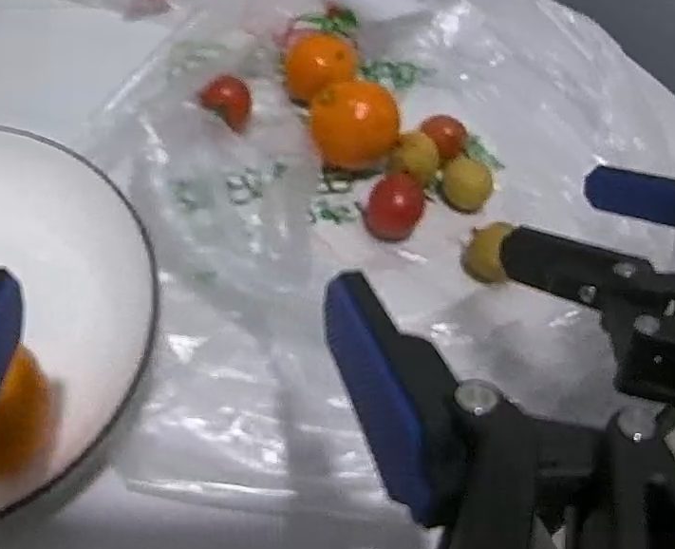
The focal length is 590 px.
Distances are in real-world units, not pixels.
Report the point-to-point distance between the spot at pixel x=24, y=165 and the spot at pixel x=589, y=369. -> 25.2 cm
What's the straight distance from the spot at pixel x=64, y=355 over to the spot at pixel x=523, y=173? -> 25.3 cm
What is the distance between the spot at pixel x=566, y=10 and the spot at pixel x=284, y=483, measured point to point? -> 34.1 cm
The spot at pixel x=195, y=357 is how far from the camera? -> 20.0 cm
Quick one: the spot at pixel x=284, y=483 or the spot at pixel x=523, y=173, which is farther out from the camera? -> The spot at pixel x=523, y=173
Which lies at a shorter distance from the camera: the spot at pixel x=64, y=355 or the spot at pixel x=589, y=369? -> The spot at pixel x=64, y=355
